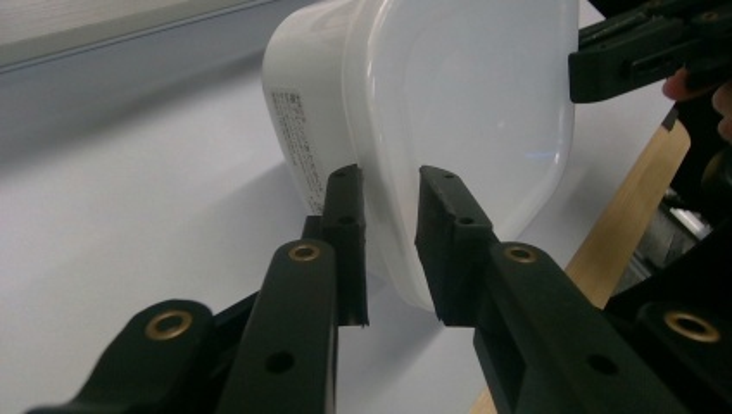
<question>Compute the depth of the container at column 449, row 112 in camera coordinates.</question>
<answer>13.3 centimeters.</answer>
<question>What's the camera's distance to the point at column 52, row 71?</question>
<answer>16.4 centimeters.</answer>
<question>What distance separates the point at column 168, row 242 from the point at column 173, row 45?</question>
<answer>10.8 centimeters.</answer>
